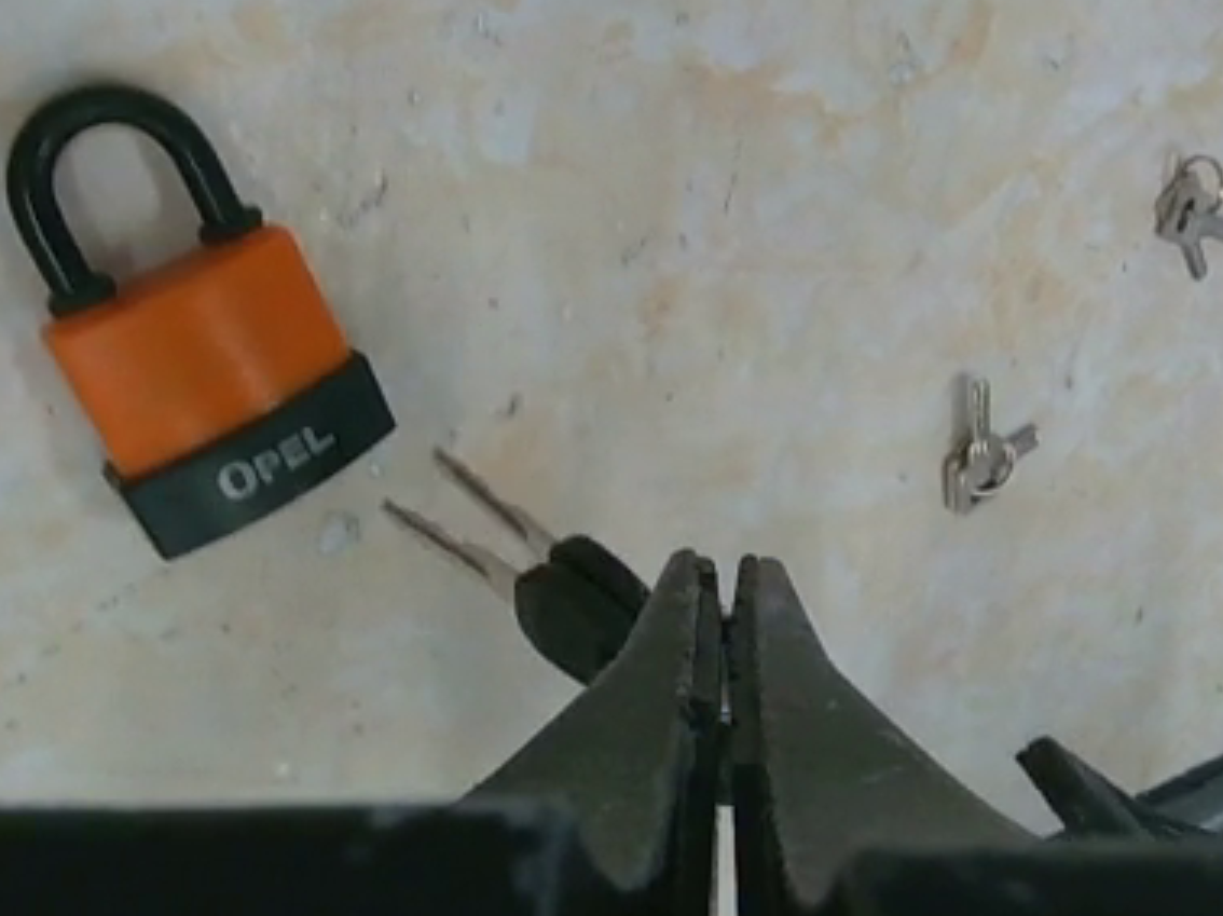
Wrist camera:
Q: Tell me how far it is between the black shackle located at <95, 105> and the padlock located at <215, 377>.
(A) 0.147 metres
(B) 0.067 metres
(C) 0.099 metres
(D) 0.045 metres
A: (D)
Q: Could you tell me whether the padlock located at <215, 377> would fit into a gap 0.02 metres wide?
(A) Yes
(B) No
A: (B)
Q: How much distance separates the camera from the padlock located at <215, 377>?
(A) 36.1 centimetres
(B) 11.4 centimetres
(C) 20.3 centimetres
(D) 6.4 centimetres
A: (C)
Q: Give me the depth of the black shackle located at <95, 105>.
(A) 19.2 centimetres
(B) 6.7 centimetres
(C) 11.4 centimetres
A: (A)
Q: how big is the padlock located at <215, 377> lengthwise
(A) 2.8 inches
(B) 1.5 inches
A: (A)
